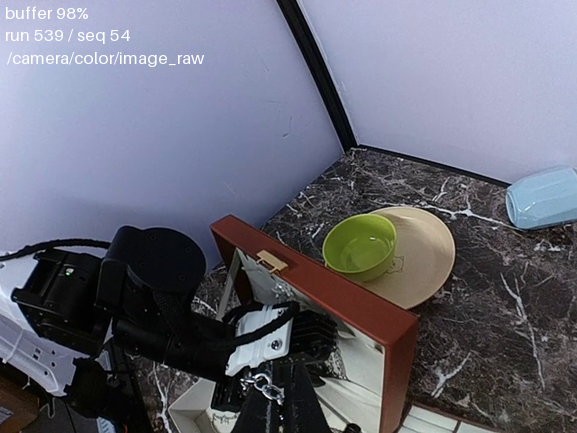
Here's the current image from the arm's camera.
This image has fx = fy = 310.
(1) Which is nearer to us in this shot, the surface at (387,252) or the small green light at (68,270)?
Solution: The small green light at (68,270).
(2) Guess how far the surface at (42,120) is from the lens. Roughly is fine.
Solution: 408 mm.
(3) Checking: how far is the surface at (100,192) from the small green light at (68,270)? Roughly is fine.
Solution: 347 mm.
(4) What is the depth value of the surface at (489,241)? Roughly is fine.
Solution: 391 mm.
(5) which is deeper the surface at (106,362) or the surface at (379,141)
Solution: The surface at (379,141).
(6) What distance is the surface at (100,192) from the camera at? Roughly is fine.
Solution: 511 mm.
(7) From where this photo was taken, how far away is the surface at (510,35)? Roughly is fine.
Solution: 292 mm.
